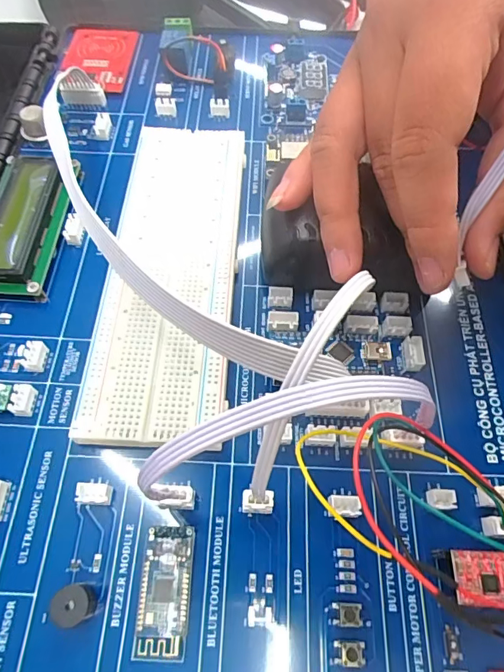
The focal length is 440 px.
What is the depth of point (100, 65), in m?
0.266
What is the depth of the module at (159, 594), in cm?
14.4
